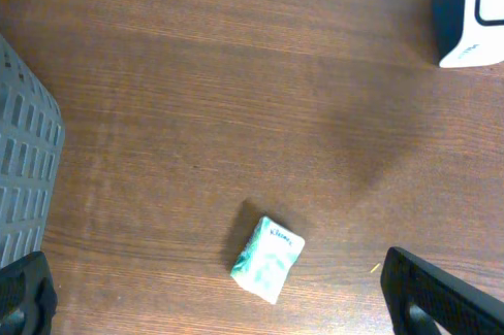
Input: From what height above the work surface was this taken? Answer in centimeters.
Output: 39.7 cm.
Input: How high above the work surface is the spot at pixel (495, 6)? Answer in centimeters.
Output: 7.0 cm.
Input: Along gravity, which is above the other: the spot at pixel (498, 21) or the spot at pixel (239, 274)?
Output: The spot at pixel (498, 21).
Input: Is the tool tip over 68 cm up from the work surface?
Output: Nope.
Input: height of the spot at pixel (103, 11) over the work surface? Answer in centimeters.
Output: 0.0 cm.
